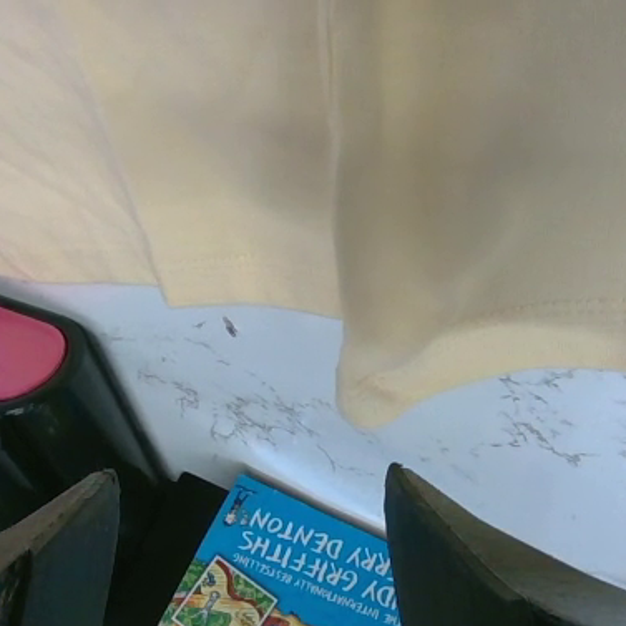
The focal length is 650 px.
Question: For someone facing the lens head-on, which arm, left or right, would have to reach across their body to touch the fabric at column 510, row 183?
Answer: right

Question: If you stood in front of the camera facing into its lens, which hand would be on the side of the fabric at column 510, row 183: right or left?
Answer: left

